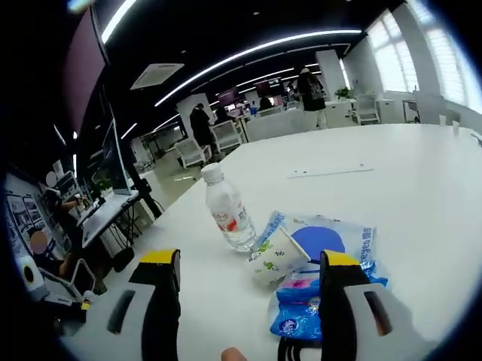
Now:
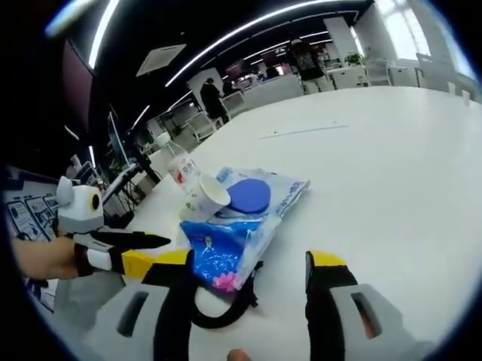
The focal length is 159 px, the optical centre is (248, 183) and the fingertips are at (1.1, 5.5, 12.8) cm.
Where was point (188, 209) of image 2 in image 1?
[269, 270]
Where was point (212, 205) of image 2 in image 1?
[302, 262]
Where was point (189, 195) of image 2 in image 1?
[268, 253]
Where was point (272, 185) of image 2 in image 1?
[340, 232]
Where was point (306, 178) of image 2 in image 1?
[372, 225]
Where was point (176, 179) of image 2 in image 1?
[226, 226]
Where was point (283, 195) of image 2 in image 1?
[357, 242]
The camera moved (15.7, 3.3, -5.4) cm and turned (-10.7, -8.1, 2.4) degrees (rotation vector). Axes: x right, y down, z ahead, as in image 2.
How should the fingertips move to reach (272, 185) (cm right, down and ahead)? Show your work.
In image 1: (340, 232)
Lens distortion: too large to triangulate
Depth ≈ 27.7 cm
Right of the camera = (x − centre x) × depth ÷ focal length = (272 − 248) × 27.7 ÷ 159 = 4.2 cm
Down from the camera = (y − centre y) × depth ÷ focal length = (185 − 183) × 27.7 ÷ 159 = 0.3 cm
From the fingertips = (right, down, depth) − fingertips = (4.2, 0.3, 27.7) − (1.1, 5.5, 12.8) = (3.1, -5.2, 14.9) cm
Between the fingers? no
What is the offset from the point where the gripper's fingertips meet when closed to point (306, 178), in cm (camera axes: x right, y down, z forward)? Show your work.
In image 1: (372, 225)
Lens distortion: too large to triangulate
Depth ≈ 26.9 cm
Right of the camera ≈ 10.4 cm
Down from the camera ≈ -0.8 cm
From the fingertips = (right, down, depth) − fingertips = (10.4, -0.8, 26.9) − (1.1, 5.5, 12.8) = (9.3, -6.3, 14.1) cm
Between the fingers? no
